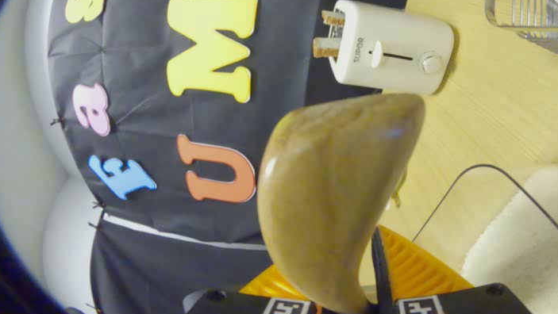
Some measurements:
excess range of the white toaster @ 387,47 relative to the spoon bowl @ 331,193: 0.22 metres.
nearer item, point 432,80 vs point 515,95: Point 515,95.
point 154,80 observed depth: 0.77 metres.
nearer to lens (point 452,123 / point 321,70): Point 452,123.
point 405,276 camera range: 0.08 metres.
